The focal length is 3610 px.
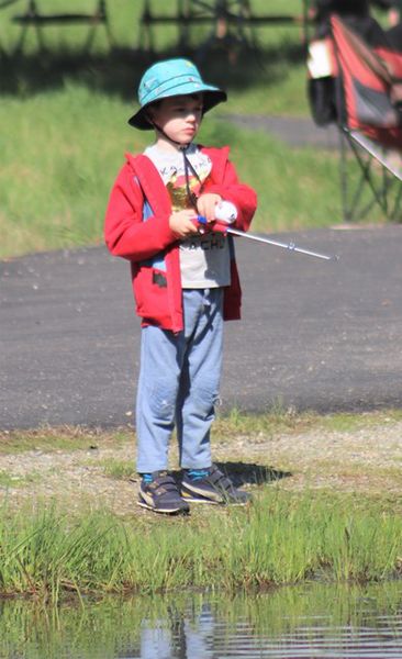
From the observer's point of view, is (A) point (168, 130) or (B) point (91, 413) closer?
(A) point (168, 130)

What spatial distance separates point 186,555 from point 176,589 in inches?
11.4

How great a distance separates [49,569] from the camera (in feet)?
36.1

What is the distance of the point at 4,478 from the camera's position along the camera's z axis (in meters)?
14.1

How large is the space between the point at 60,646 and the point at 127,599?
3.86 feet

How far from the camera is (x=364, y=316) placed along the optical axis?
2302 centimetres

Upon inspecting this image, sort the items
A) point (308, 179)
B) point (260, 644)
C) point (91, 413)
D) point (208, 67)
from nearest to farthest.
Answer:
point (260, 644)
point (91, 413)
point (308, 179)
point (208, 67)

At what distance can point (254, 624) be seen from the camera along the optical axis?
1016 cm

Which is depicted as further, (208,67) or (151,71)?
(208,67)

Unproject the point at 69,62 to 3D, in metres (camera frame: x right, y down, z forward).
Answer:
(-1.81, -3.69, 49.84)

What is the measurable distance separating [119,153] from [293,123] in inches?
317

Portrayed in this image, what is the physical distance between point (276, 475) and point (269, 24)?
41.5 metres

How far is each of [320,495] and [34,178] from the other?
74.8ft

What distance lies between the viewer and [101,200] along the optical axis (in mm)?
34937

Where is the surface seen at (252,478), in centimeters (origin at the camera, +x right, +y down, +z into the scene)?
(20, 59, 1441)

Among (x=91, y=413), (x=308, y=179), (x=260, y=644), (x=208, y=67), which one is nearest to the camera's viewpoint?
(x=260, y=644)

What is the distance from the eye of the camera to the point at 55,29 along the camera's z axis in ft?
178

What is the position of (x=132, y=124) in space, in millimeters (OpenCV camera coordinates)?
(-255, -762, 13430)

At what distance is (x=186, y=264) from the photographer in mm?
12945

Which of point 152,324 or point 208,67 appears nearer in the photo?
point 152,324

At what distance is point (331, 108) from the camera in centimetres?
3356

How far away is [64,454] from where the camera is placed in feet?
51.3

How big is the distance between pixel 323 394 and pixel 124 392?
1.08m
